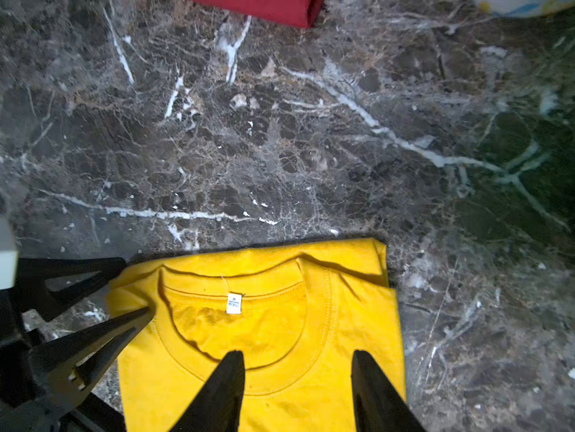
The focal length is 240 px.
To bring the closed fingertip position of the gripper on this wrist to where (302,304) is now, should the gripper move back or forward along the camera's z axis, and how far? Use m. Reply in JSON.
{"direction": "forward", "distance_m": 0.102}

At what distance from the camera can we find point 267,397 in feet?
0.673

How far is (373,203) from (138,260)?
0.789 ft

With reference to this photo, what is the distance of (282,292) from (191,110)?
0.581ft

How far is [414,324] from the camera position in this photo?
0.178 m

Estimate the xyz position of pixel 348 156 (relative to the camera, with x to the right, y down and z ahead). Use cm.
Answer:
(4.8, -4.3, 19.0)

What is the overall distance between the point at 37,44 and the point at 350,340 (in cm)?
45.3

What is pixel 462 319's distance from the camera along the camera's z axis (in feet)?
0.550

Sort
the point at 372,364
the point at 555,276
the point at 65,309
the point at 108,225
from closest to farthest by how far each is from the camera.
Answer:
the point at 372,364, the point at 555,276, the point at 65,309, the point at 108,225

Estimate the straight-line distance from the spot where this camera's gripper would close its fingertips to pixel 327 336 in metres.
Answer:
0.106

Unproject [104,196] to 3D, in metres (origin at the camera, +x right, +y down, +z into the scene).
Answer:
(-0.199, -0.020, 0.269)

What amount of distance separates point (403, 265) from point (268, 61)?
0.190 meters

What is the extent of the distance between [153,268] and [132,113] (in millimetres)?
149

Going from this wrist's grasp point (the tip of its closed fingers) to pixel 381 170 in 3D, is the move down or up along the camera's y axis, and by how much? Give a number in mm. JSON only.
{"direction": "up", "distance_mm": 85}

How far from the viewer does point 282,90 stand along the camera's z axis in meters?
0.205

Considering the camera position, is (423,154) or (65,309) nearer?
(423,154)

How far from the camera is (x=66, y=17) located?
279mm

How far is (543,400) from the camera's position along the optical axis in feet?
0.504

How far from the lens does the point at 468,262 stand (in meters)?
0.166

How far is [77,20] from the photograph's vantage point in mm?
274

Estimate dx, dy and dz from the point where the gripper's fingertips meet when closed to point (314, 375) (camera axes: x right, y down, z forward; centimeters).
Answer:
(1.9, 6.9, 10.0)

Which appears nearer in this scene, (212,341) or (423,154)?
(423,154)

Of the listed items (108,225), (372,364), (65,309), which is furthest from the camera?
(108,225)

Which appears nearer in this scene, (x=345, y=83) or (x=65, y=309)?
(x=345, y=83)

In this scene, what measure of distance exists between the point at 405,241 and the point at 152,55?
0.930ft

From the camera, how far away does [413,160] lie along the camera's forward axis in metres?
0.175

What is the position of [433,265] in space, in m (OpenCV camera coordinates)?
(0.107, 0.034, 0.173)
